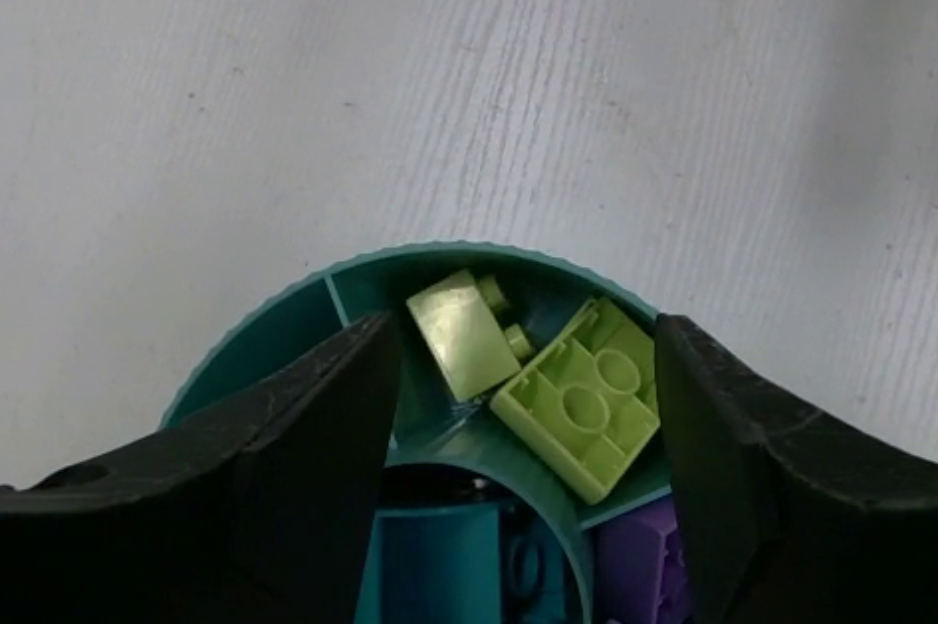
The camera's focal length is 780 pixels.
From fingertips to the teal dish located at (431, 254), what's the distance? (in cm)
4.1 centimetres
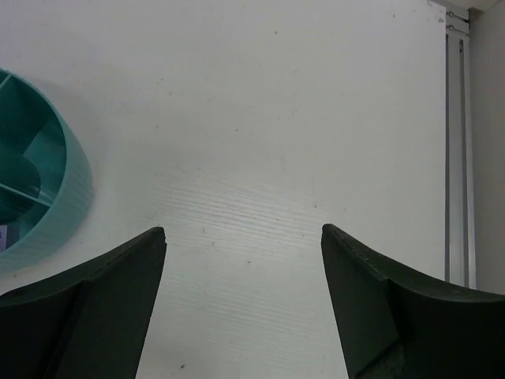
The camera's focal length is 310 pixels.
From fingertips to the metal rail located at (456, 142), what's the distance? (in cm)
43.1 centimetres
